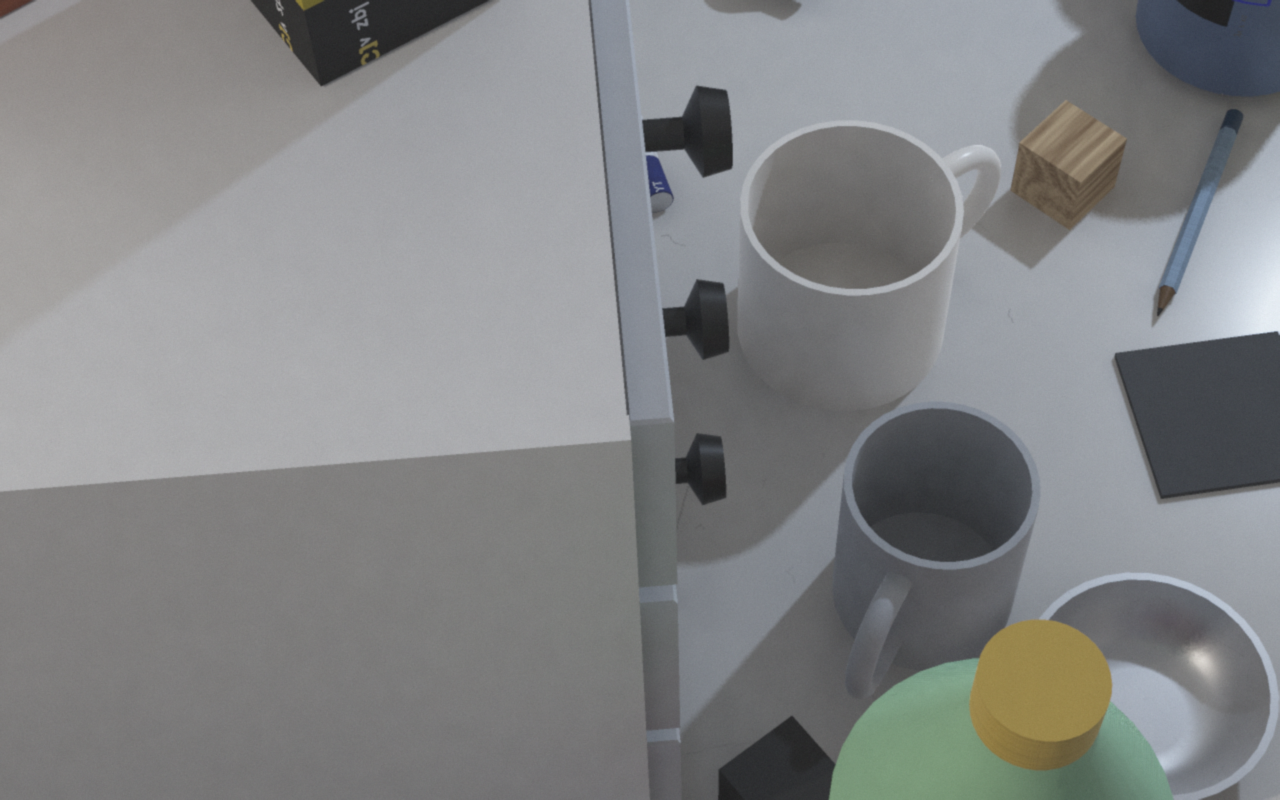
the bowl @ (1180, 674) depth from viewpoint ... 0.807 m.
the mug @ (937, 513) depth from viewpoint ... 0.847 m.
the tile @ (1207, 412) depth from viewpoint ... 0.872 m.
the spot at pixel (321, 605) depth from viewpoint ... 0.575 m.
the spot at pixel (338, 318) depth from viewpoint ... 0.540 m.
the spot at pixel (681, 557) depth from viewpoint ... 0.844 m.
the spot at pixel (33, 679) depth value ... 0.598 m.
